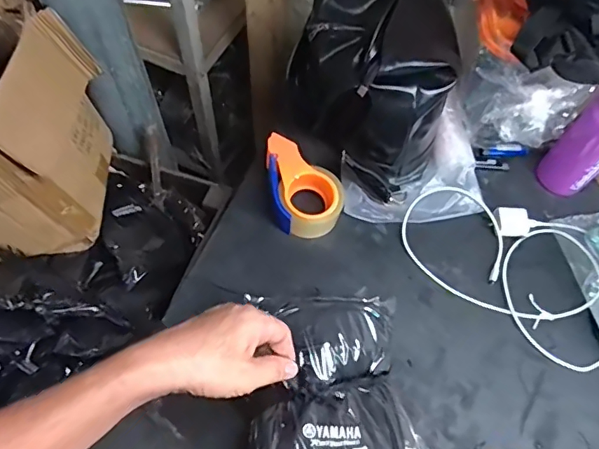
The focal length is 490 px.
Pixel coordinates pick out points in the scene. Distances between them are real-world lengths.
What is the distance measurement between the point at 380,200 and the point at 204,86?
66.4 cm

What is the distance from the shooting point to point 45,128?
0.67 m

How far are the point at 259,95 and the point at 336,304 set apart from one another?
730mm

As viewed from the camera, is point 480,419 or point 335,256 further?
point 335,256

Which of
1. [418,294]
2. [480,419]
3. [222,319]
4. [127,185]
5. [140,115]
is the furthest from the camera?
[127,185]

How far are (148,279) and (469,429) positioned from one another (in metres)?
0.56

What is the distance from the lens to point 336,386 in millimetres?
542

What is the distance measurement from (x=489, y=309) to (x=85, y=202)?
2.135ft

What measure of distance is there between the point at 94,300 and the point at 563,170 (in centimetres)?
80.5

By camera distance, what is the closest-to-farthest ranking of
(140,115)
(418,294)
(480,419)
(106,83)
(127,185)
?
1. (480,419)
2. (418,294)
3. (106,83)
4. (140,115)
5. (127,185)

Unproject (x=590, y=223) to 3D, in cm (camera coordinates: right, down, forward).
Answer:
(45.0, -0.1, 76.1)

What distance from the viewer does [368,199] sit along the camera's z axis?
768 mm

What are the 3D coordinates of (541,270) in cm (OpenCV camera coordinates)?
(36.6, 7.0, 74.2)

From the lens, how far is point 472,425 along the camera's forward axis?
0.64 metres

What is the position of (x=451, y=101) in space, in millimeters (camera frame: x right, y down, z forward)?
(249, -201, 804)

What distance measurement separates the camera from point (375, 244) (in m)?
0.75

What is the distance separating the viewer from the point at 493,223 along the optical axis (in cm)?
76.2

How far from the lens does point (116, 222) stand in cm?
93.7

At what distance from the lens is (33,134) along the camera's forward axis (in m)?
0.66

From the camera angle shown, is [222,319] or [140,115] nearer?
[222,319]

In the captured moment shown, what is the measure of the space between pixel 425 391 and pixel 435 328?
90 mm

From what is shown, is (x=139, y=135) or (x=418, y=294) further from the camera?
(x=139, y=135)

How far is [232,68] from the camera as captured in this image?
1402 millimetres
